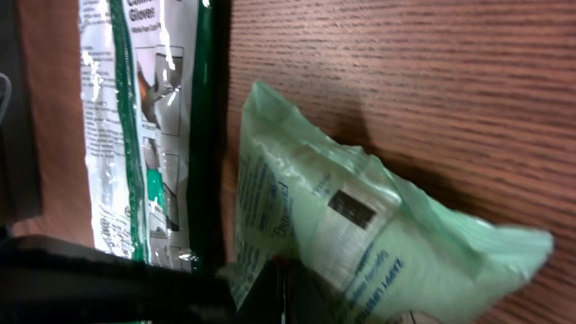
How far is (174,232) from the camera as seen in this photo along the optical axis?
6.01 inches

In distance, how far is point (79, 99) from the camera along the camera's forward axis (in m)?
0.26

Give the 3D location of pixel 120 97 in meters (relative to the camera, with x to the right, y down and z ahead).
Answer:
(-0.100, -0.039, 0.181)

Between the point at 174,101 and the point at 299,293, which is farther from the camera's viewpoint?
the point at 174,101

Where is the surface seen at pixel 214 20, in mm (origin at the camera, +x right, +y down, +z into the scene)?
(-31, -60, 130)

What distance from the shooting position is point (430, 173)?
0.09m

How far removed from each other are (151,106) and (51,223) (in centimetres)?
35.3

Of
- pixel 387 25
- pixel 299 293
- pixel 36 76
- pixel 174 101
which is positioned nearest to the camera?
pixel 299 293

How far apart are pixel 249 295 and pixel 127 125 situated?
0.15 m

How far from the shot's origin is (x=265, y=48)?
0.395 ft

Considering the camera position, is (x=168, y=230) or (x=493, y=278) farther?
(x=168, y=230)

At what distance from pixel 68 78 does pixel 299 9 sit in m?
0.25

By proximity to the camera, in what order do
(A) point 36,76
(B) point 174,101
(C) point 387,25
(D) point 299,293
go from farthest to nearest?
(A) point 36,76 → (B) point 174,101 → (C) point 387,25 → (D) point 299,293

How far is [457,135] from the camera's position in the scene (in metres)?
0.08

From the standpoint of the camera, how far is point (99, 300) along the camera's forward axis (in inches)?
3.68

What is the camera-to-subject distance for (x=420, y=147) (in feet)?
0.29

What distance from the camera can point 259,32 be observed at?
0.397 feet

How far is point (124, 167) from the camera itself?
0.20 metres

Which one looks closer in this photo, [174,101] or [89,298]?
[89,298]

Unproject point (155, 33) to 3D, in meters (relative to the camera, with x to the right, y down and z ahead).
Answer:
(-0.061, -0.059, 0.140)

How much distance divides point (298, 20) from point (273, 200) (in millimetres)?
64

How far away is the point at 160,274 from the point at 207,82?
0.264 feet

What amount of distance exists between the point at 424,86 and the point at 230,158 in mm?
89
